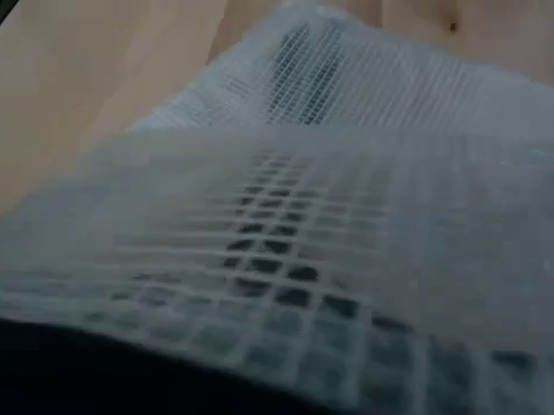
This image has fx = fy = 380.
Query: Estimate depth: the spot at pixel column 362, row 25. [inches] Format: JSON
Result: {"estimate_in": 8}
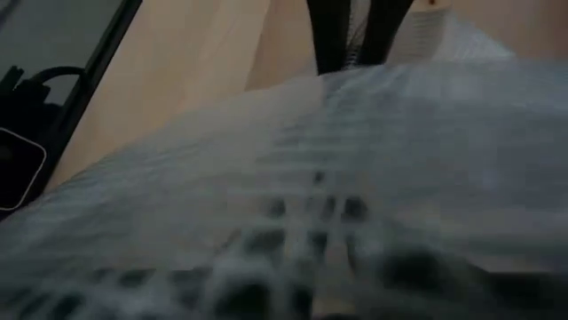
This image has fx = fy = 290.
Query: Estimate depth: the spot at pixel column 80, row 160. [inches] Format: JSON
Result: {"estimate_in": 8}
